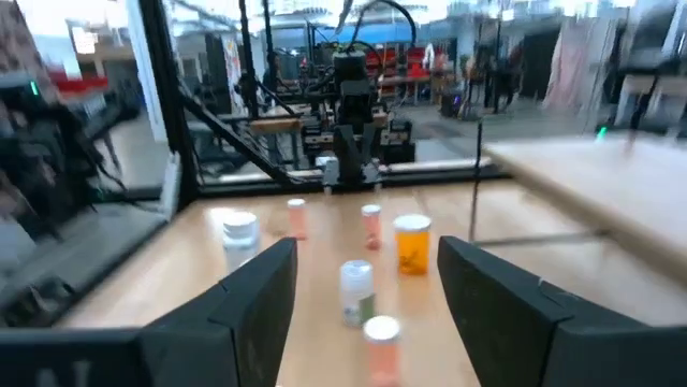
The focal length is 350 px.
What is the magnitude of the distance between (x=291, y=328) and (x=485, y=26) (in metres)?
4.311

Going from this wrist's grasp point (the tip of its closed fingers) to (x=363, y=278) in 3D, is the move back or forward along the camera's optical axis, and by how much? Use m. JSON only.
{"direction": "forward", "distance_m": 0.232}

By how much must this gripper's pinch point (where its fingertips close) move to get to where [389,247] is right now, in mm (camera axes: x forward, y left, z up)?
(399, -59, -60)

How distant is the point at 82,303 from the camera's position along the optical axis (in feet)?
1.356

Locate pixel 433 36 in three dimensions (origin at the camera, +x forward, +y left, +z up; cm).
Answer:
(393.1, -103.8, 178.4)

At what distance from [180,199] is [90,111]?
0.980 feet

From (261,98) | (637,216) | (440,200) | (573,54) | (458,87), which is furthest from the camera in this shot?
(458,87)

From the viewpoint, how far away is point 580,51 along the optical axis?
11.352ft

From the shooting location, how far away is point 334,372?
0.302 m

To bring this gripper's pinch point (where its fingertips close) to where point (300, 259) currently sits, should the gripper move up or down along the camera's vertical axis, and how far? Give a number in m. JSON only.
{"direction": "down", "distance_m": 0.074}

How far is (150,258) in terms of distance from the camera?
51.4cm

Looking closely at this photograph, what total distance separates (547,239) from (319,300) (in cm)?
34.3

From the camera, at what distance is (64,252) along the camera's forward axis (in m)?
0.536

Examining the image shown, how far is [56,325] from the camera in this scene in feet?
1.242

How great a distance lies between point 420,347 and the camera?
32.3 cm

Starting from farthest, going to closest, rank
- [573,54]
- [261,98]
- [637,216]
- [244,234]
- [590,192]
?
1. [573,54]
2. [261,98]
3. [244,234]
4. [590,192]
5. [637,216]

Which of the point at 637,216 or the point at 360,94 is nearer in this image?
the point at 637,216

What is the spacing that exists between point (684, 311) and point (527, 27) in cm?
421.7

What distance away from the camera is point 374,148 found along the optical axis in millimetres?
576

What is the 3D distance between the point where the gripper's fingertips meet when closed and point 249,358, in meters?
0.054

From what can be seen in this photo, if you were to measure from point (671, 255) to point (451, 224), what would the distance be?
15.00 inches

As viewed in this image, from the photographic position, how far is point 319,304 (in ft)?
1.287

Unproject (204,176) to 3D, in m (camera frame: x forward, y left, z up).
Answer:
(0.796, 0.313, 0.039)

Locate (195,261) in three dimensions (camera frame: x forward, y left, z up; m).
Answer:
(0.501, 0.209, -0.098)

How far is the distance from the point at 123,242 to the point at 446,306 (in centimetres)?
50.2

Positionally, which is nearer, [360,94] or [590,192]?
[590,192]
